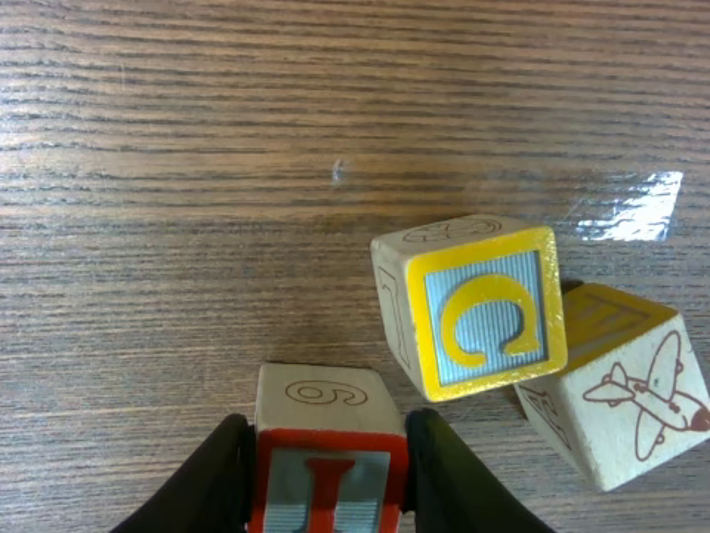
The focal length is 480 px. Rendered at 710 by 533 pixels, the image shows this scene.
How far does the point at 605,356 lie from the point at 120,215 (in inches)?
4.19

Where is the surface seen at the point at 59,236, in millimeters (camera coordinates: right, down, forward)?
(-66, -7, 104)

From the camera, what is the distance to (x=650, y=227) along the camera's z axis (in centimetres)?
12.8

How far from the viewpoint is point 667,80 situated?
4.79 inches

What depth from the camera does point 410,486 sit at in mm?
93

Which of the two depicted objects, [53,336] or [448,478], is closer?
[448,478]

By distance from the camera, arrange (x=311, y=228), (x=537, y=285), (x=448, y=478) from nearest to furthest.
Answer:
1. (x=448, y=478)
2. (x=537, y=285)
3. (x=311, y=228)

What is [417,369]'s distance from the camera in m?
0.092

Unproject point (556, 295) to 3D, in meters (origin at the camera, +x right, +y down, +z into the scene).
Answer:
(0.038, 0.005, 0.092)

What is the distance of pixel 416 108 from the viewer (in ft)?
0.368

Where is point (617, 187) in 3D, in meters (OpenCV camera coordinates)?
(0.066, -0.020, 0.124)

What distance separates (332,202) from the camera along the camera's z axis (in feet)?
0.370

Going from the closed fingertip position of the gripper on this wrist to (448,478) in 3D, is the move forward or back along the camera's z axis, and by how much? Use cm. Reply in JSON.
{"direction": "back", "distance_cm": 2.7}

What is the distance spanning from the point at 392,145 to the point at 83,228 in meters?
0.073

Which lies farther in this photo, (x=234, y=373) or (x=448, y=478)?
(x=234, y=373)

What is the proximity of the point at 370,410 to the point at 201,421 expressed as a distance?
0.045 metres

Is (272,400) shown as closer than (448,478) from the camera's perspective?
No

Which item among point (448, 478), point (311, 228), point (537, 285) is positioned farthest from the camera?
point (311, 228)

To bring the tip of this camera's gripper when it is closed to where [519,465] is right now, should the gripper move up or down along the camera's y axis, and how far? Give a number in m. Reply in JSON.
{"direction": "down", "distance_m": 0.021}

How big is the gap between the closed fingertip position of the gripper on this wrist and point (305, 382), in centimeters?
1.7

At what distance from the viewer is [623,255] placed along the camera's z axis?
5.04 inches

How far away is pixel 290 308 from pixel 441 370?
0.134ft

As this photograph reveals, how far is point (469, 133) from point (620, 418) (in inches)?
2.74

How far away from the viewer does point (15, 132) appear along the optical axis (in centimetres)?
9.9

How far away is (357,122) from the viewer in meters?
0.110

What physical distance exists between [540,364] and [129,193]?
0.308 ft

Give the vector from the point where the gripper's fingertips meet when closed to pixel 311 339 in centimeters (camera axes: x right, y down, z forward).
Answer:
(-0.5, -1.6, 2.3)
